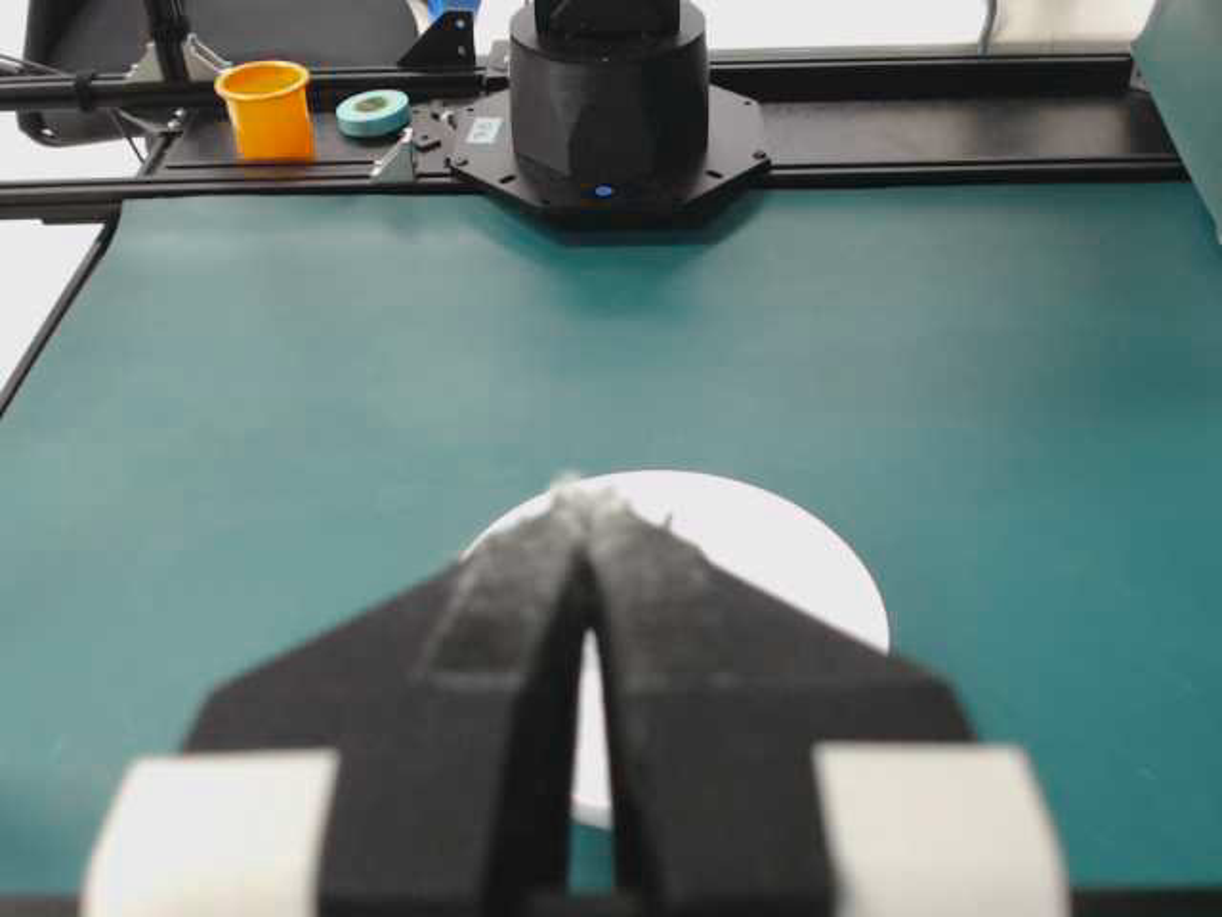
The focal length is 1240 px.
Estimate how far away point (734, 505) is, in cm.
47.2
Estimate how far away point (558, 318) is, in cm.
69.2
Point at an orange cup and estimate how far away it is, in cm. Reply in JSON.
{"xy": [268, 107], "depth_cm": 81.7}
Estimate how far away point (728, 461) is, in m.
0.590
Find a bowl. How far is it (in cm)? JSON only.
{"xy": [800, 554], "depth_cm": 45.9}
